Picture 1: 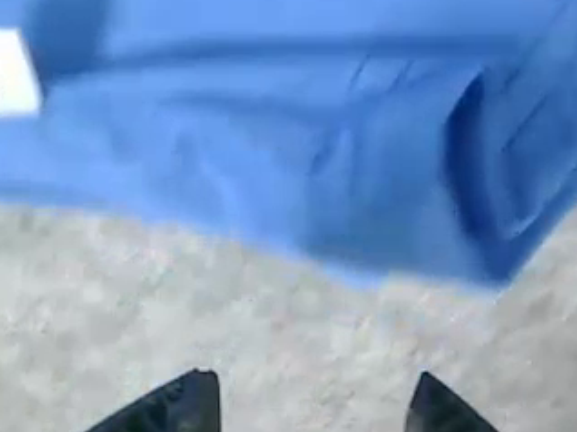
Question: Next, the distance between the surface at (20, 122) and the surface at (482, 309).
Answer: That's roughly 10.5 cm.

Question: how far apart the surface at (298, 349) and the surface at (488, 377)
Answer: Somewhere around 4.6 cm.

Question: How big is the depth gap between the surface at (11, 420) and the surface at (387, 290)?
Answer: Depth difference is 3.7 cm.

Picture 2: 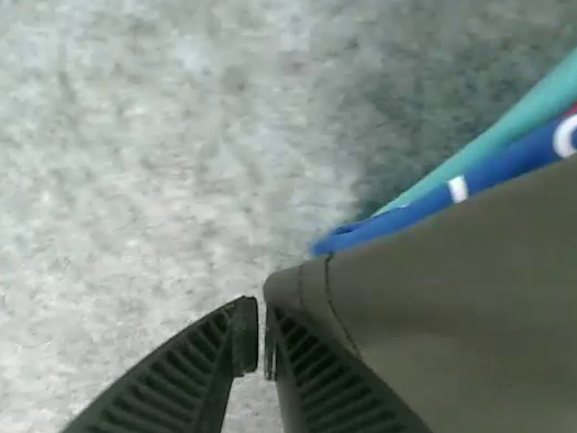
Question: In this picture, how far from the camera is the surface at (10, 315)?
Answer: Around 19.8 cm.

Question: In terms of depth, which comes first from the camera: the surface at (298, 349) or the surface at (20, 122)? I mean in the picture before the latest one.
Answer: It's the surface at (20, 122).

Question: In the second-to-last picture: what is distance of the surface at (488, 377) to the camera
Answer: Roughly 19.4 cm from the viewpoint.

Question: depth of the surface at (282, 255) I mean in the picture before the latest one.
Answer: I'd say 17.9 cm.

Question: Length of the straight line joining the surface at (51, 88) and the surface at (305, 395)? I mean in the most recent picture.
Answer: Roughly 12.8 cm in a straight line.

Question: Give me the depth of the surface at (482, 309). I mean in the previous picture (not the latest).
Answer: 18.3 cm from the camera.

